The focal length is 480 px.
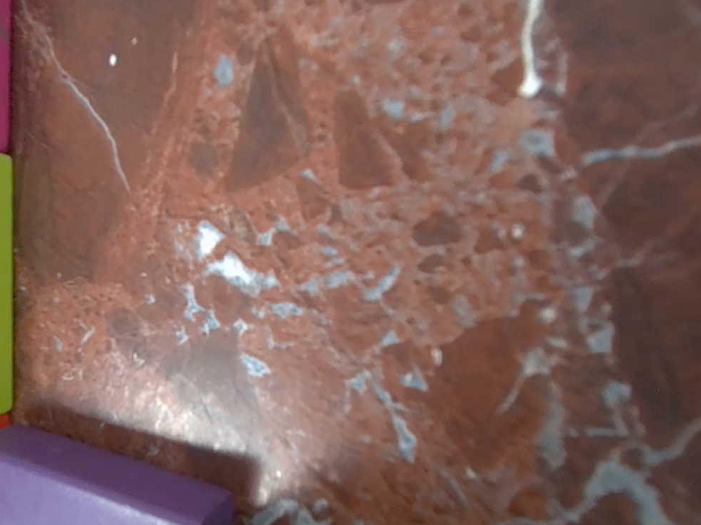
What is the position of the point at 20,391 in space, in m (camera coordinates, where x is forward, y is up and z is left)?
(0.104, -0.030, 0.083)

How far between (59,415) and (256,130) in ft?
0.256

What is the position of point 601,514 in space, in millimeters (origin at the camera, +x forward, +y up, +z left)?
(81, -36, -36)

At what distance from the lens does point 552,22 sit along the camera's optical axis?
0.081m

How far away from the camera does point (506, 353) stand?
0.271 feet

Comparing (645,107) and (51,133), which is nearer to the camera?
(645,107)

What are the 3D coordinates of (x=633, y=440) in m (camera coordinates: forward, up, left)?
(0.080, -0.025, -0.040)

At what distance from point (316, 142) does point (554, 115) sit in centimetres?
3.6

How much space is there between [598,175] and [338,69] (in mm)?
43

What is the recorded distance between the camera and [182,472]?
95mm

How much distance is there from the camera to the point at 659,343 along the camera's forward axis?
0.259ft

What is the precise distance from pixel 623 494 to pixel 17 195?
0.429ft

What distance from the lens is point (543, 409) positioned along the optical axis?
0.082 meters

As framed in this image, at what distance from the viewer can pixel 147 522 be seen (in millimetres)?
80

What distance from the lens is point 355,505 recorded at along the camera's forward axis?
88mm

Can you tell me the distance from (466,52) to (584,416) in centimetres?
5.5

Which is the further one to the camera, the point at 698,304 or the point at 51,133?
the point at 51,133

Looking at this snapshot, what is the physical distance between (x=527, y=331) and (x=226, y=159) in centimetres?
5.9

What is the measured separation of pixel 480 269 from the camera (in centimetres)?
8.3

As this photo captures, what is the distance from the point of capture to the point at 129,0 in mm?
95
